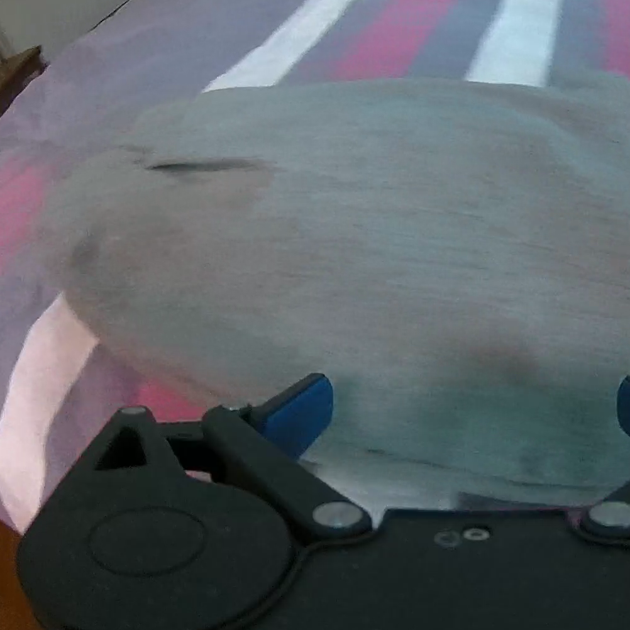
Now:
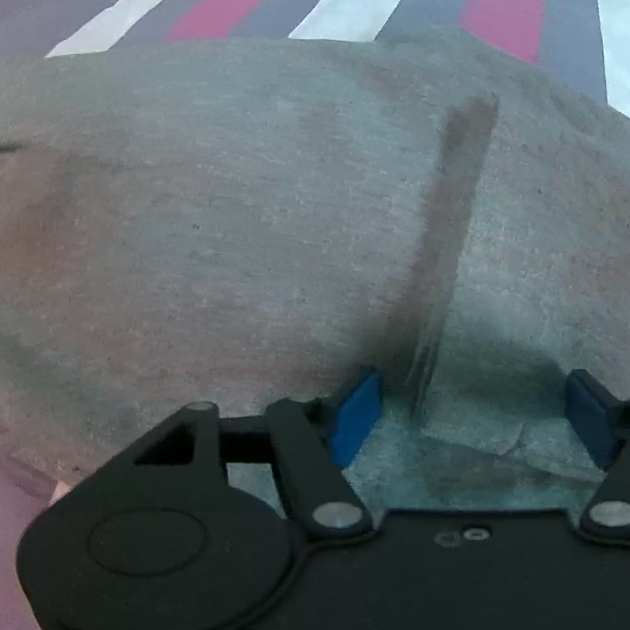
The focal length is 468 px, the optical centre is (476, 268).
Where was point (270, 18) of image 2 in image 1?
[439, 63]
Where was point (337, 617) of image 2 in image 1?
on the gripper
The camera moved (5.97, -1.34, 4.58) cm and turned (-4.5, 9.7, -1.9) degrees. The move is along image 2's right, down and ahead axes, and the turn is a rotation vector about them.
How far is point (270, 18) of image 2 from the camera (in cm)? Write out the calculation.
Same point in image 1: (439, 63)
Lens distortion: too large to triangulate
Depth by eye ≈ 25.1 cm
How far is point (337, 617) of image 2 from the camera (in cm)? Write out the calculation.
Same point in image 1: it moves with the camera, so can't triangulate
Depth by eye ≈ 4.1 cm
